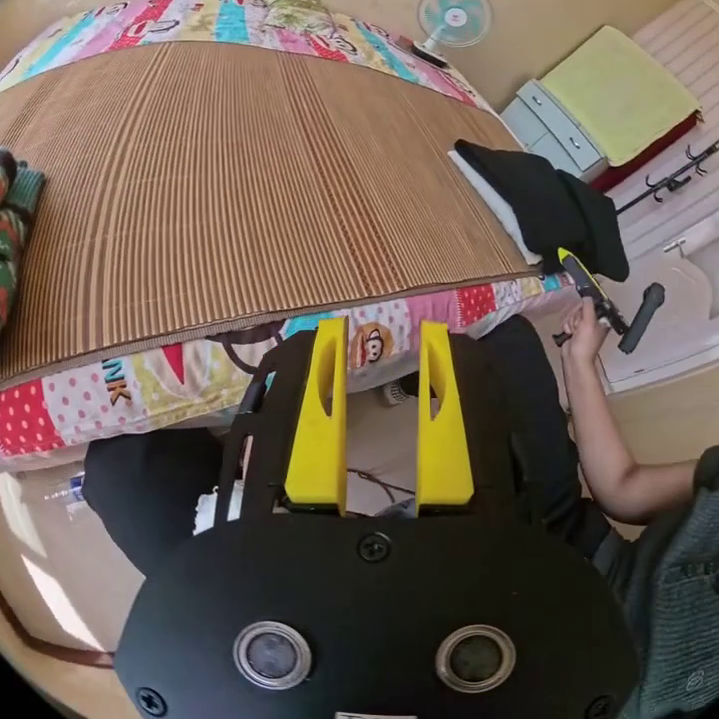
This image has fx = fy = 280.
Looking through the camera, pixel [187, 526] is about 10.3 in away.
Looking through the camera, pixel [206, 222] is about 13.0 in away.
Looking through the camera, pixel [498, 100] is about 59.4 in away.
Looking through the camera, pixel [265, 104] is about 17.2 in away.
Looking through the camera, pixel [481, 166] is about 23.3 in away.
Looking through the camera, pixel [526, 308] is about 24.7 in away.
